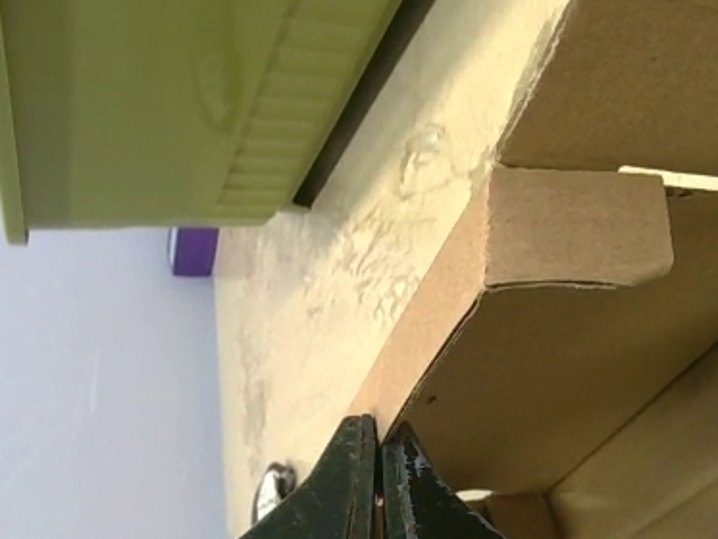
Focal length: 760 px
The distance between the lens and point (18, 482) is 67.8 cm.
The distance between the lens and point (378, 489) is 11.2 cm.
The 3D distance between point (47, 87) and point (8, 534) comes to 50.5 cm.
